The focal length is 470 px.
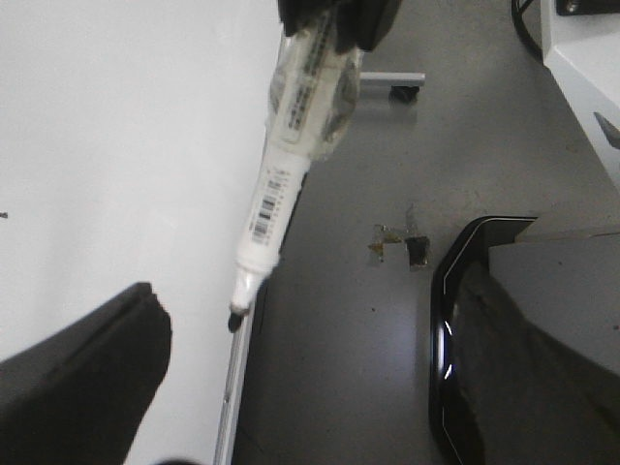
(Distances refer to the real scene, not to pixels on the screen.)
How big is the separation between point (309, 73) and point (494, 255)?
77.4 cm

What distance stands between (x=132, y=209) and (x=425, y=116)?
93.2 cm

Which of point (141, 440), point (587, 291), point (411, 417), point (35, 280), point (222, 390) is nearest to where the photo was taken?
point (35, 280)

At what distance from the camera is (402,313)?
1045mm

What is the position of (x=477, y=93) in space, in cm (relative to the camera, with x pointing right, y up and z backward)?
(40.0, 28.3, -115.0)

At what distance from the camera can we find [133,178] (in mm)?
350

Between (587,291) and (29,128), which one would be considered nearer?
(29,128)

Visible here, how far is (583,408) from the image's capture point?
63 millimetres

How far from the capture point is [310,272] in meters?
1.106

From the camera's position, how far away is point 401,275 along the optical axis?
3.500 ft

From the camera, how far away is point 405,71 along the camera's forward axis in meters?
1.196

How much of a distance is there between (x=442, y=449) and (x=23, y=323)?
0.899m

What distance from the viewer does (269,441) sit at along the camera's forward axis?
1.031 metres

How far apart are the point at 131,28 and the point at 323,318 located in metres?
0.828

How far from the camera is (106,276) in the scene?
1.087 ft

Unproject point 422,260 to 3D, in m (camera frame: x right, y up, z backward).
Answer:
(0.251, -0.110, -1.067)

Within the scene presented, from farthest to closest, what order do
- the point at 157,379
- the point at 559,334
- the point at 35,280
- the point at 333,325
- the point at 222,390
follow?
1. the point at 333,325
2. the point at 559,334
3. the point at 222,390
4. the point at 35,280
5. the point at 157,379

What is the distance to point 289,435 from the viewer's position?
1.027 metres

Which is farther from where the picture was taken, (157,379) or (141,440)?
(141,440)

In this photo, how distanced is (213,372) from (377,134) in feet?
2.857

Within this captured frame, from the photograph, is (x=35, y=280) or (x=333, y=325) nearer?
(x=35, y=280)

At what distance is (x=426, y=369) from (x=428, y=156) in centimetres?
48.0

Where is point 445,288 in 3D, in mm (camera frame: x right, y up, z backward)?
(267, -153, -945)
